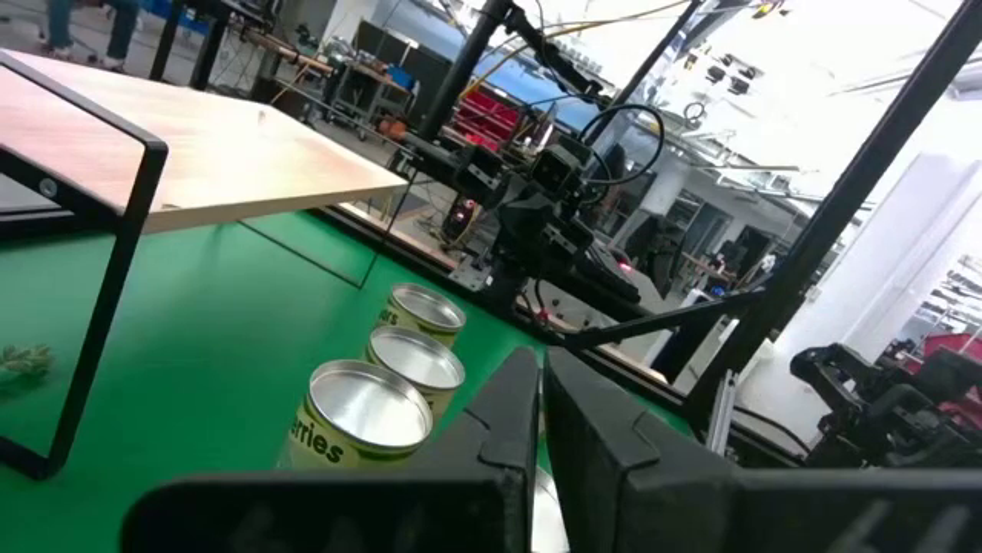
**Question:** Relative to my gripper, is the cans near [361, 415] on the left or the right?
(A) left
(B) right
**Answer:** A

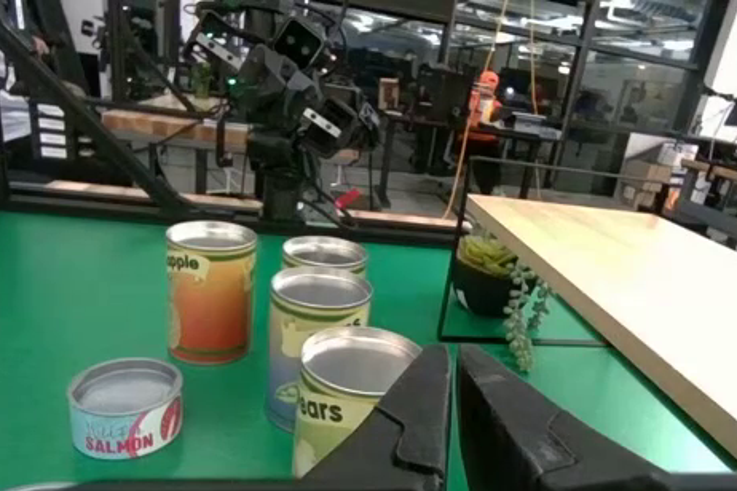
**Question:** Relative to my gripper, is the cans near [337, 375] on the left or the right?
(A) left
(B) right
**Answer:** A

